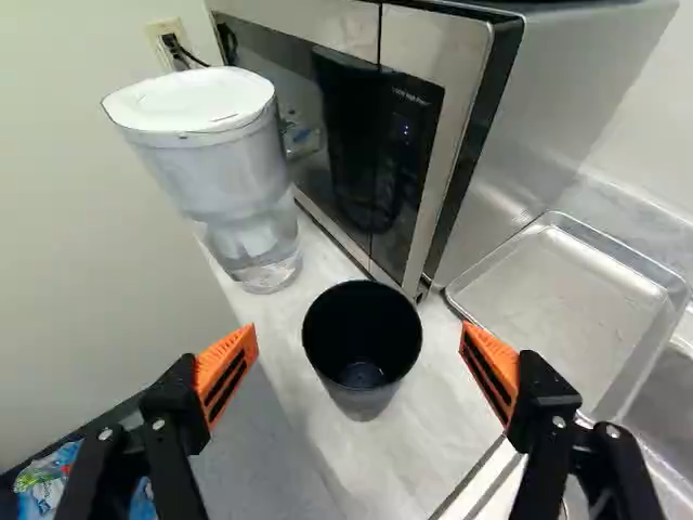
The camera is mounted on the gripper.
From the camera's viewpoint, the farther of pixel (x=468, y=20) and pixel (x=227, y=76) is pixel (x=227, y=76).
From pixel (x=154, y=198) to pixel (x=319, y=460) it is 69.0 cm.
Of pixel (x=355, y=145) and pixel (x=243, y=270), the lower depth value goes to pixel (x=355, y=145).
